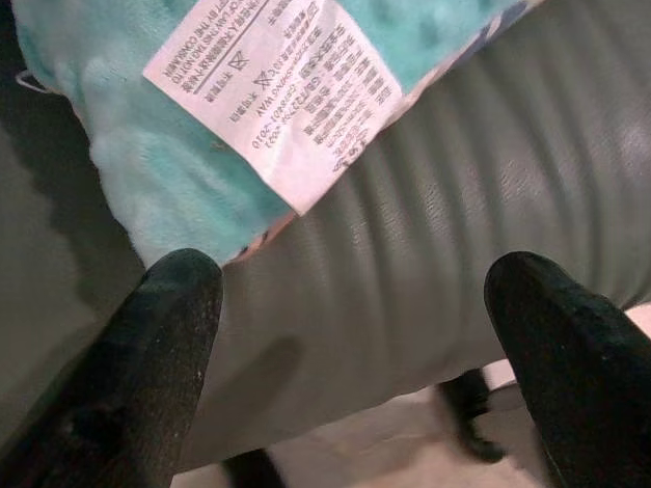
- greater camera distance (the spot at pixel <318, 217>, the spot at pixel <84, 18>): The spot at pixel <318, 217>.
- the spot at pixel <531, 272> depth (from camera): 9 cm.
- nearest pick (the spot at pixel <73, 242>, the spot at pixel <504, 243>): The spot at pixel <73, 242>.
